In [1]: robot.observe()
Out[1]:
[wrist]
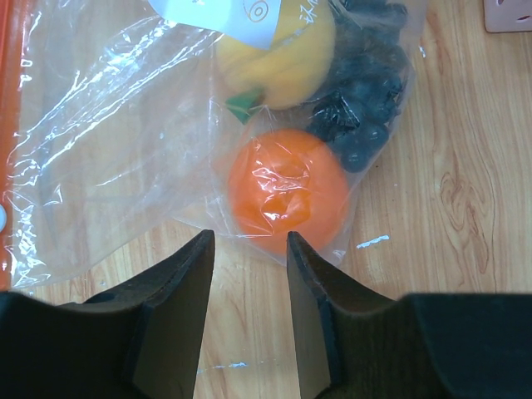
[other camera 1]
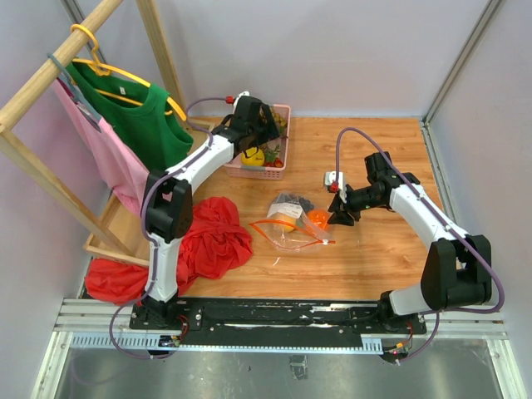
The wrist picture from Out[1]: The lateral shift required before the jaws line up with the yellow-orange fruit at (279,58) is 0.016 m to the right.
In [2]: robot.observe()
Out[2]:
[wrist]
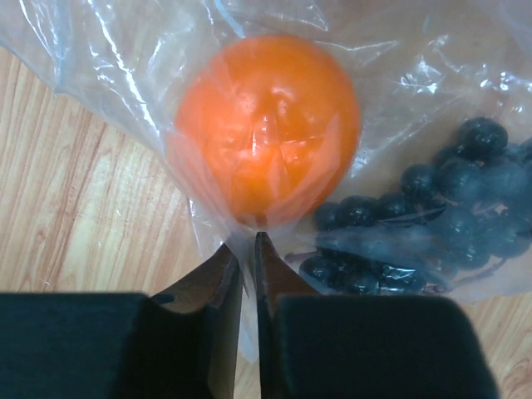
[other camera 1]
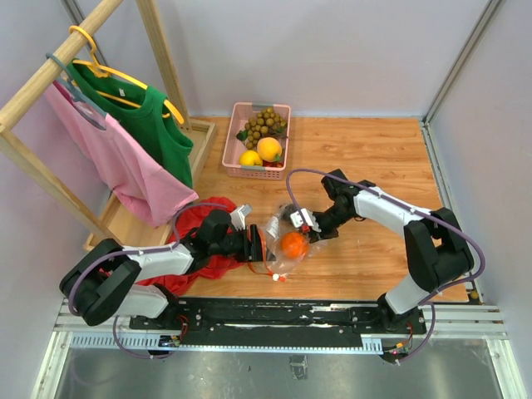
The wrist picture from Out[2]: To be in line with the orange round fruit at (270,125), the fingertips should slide 0.009 m to the right.
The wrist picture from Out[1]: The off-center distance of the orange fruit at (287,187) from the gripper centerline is 0.021 m to the right.
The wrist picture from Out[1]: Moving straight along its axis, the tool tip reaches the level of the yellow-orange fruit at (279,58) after 0.109 m.
